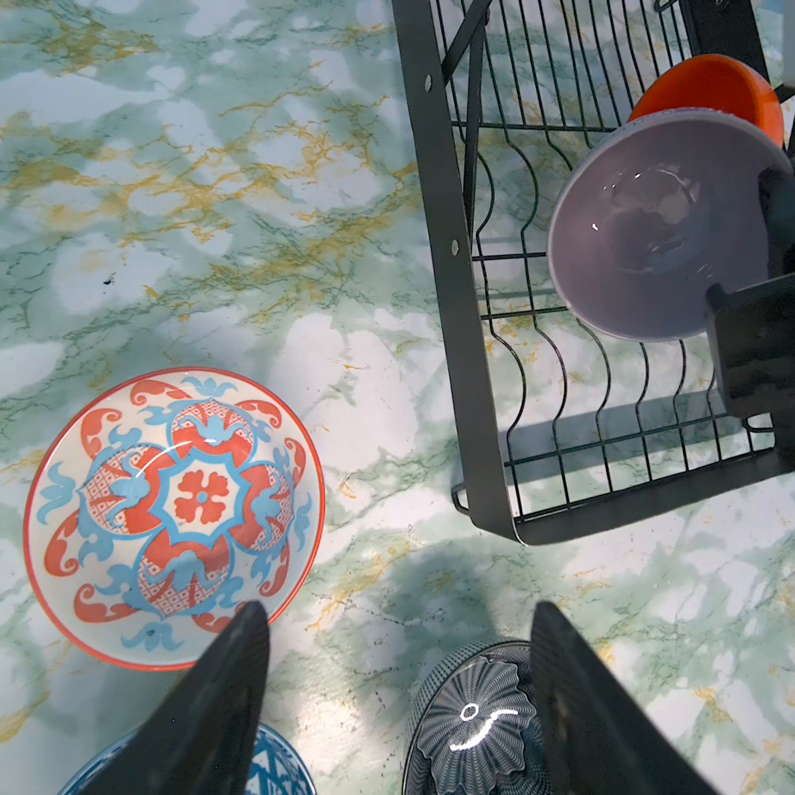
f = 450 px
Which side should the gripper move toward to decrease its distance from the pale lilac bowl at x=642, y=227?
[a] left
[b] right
[b] right
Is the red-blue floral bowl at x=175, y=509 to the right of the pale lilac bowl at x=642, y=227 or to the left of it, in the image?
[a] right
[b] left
[b] left
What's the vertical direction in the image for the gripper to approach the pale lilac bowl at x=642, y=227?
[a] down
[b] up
[b] up
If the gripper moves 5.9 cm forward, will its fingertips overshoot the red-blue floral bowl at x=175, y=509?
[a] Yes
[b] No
[b] No
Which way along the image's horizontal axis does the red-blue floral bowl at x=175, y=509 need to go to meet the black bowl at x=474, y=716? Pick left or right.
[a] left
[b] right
[b] right
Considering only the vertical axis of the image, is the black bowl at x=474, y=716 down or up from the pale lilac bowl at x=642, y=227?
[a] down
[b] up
[a] down
